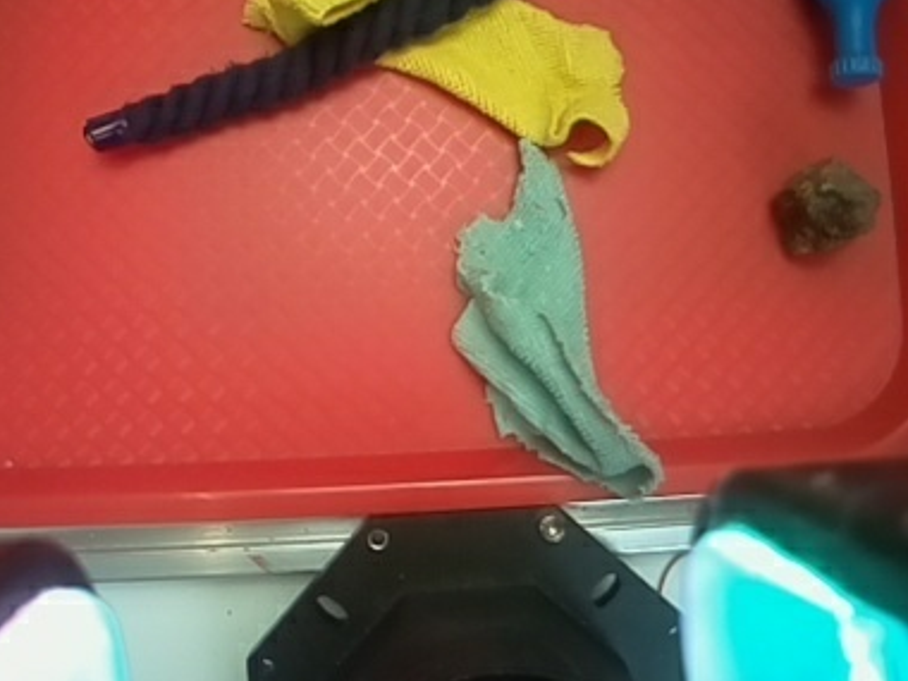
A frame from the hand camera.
Operator: Range to the rock at [830, 204]?
Robot: Approx. 10.3 in
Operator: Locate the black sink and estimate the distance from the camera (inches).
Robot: I can't spot any black sink.
Operator: Locate the red tray and estimate the distance from the camera (inches).
Robot: [285, 419], 10.9 in
